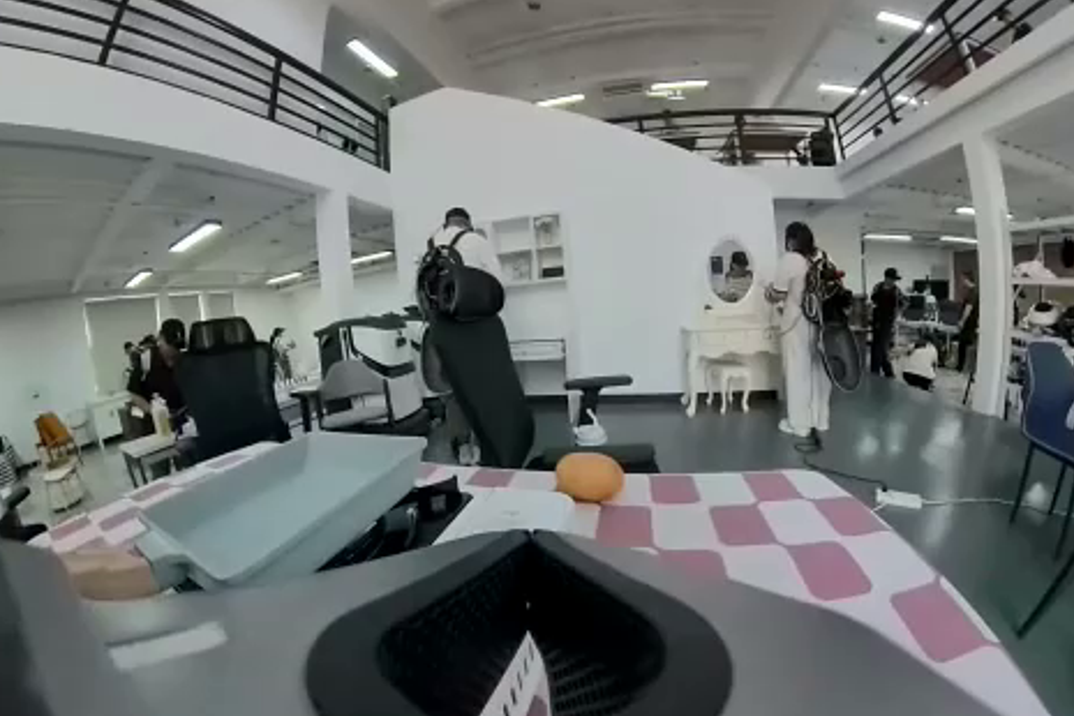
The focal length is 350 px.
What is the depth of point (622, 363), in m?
3.45
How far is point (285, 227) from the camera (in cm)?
432.7
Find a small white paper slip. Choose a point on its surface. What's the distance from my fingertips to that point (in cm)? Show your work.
Where the fingertips would meet: at (510, 534), depth ≈ 10.7 cm
Small white paper slip: at (495, 511), depth ≈ 30.0 cm
Forward = object depth − fingertip depth = 30.0 − 10.7 = 19.3 cm
Right of the fingertips ≈ -2.6 cm
Down from the fingertips ≈ 7.4 cm
Total distance = √(forward² + right² + down²) = √(19.3² + (-2.6)² + 7.4²) = 20.8 cm
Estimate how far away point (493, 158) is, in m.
3.41
